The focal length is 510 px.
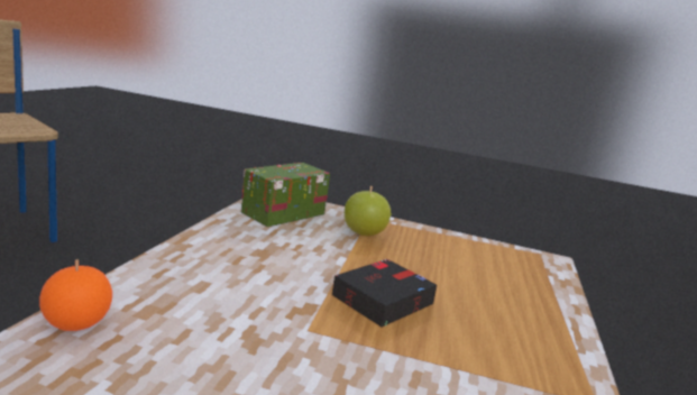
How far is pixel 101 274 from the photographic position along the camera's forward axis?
47.1 cm

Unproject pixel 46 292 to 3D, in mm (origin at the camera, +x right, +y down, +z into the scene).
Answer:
(-266, 83, 443)

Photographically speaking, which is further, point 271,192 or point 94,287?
point 271,192

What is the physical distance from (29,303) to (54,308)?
146.5 centimetres

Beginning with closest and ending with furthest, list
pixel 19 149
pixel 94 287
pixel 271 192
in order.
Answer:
1. pixel 94 287
2. pixel 271 192
3. pixel 19 149

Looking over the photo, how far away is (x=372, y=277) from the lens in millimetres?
595

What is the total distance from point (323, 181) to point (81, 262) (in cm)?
152.8

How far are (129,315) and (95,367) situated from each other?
8.0 cm

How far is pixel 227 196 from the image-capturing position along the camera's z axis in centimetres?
289.4

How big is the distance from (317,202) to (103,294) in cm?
41.5

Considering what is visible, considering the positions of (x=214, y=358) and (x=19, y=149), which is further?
(x=19, y=149)

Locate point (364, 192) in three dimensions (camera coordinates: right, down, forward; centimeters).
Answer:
(2.2, -0.8, 77.8)

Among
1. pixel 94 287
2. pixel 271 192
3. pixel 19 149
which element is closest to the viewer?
pixel 94 287

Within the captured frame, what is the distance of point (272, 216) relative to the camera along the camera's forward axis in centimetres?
76.6

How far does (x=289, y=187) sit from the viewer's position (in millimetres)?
773

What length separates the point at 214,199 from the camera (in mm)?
2830

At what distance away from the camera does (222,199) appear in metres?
2.848

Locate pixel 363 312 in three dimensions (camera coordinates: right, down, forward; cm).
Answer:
(1.5, 12.5, 56.3)

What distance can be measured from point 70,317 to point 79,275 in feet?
0.119

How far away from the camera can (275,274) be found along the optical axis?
0.628m

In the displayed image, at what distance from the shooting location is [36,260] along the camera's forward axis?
6.265ft

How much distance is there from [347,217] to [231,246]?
0.180 meters
